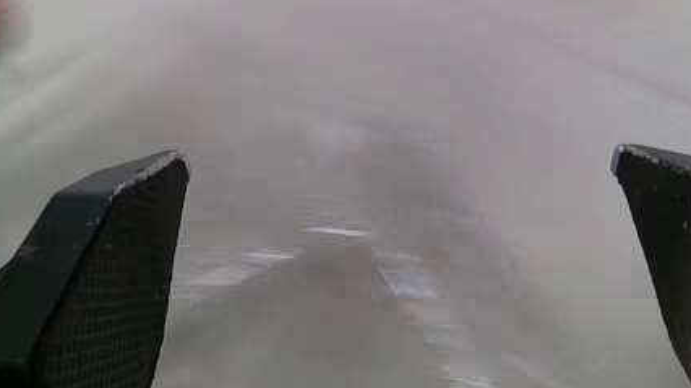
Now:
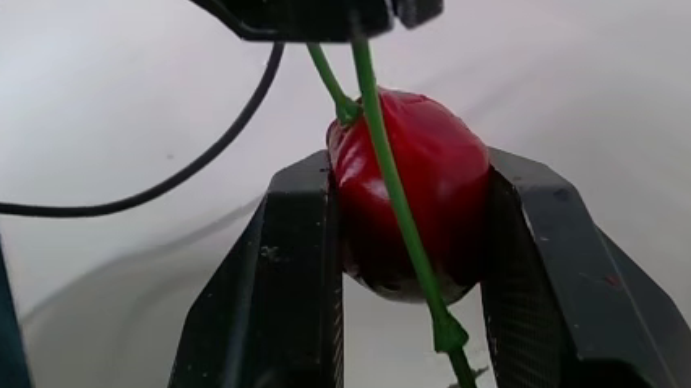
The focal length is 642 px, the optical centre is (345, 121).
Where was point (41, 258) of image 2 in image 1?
out of view
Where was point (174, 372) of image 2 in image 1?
on the gripper
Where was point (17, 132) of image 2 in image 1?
out of view
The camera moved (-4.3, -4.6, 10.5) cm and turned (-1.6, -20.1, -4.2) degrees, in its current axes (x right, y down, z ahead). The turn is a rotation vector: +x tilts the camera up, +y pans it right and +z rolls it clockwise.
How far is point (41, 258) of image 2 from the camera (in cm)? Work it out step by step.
In image 1: out of view, so can't triangulate
Depth ≈ 34.3 cm
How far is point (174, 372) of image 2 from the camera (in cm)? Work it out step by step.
In image 1: it moves with the camera, so can't triangulate
Depth ≈ 6.1 cm
